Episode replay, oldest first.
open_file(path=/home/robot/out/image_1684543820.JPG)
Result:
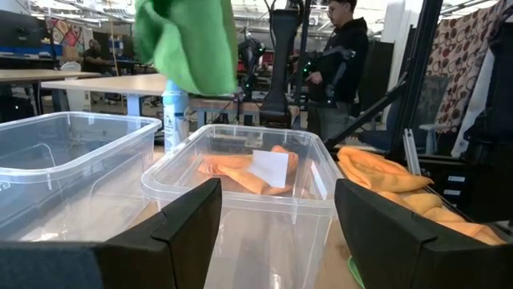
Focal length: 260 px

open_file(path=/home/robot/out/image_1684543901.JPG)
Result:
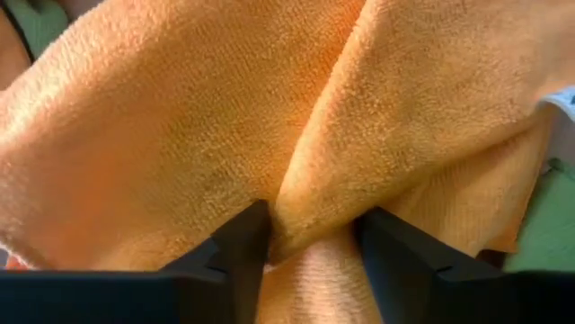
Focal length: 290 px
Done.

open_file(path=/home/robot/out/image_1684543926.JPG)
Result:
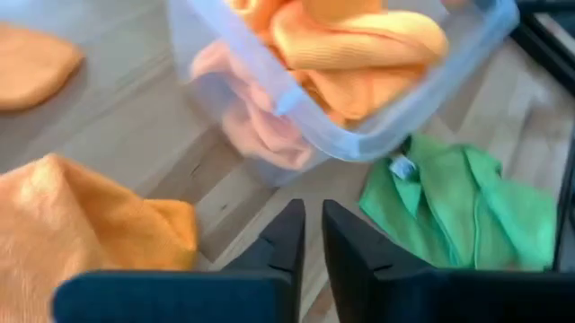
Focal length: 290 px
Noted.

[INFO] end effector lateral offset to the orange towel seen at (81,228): Left by 138mm
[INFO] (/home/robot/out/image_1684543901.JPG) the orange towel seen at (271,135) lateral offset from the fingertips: Left by 17mm
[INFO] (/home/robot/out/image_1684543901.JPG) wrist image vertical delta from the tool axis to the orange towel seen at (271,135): Up by 30mm
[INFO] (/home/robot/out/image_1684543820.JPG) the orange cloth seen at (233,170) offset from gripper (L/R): Left by 51mm
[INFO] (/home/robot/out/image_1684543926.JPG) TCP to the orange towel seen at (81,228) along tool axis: 56mm
